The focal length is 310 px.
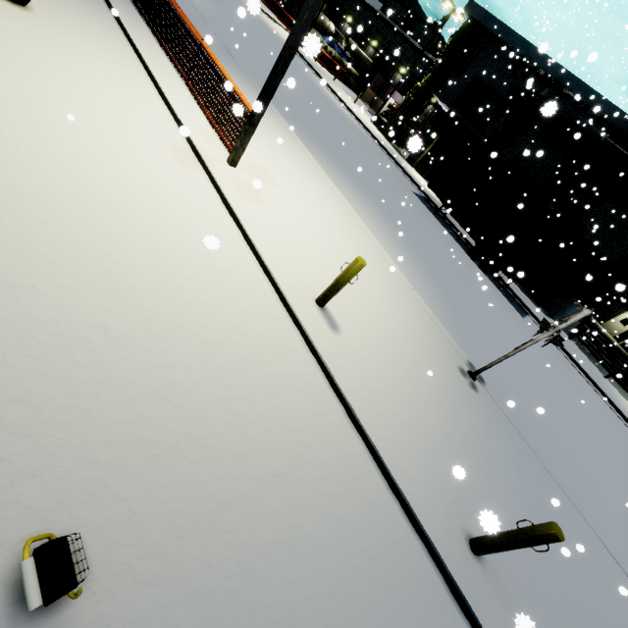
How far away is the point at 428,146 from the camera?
2758 centimetres

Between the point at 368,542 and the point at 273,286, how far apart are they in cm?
386

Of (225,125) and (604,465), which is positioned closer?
(225,125)

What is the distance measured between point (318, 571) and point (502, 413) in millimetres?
6574

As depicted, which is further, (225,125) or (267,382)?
(225,125)

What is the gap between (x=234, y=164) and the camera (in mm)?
6969

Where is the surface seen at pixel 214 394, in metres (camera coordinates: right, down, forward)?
(-1.14, 0.92, 3.59)

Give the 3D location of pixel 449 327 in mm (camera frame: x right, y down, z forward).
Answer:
(4342, 423, 10031)

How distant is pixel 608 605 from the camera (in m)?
5.54

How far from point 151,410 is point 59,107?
17.1 ft

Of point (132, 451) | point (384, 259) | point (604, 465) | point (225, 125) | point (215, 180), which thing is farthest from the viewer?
point (604, 465)

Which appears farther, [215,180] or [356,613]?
[215,180]

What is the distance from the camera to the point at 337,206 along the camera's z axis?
965 cm

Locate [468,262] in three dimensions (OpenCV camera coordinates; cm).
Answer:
(920, -307, 1869)

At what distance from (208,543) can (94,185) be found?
4664 millimetres

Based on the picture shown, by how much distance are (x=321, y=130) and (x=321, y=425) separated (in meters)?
16.1

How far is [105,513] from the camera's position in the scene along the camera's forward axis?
2443 millimetres

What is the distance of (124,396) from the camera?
3.02m

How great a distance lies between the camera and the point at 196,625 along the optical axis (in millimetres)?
2371

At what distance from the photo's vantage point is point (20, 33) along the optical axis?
5.51 metres

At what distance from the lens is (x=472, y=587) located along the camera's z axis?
13.0 ft

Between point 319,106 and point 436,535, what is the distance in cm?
2279

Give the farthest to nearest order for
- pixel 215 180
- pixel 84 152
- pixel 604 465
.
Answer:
pixel 604 465, pixel 215 180, pixel 84 152
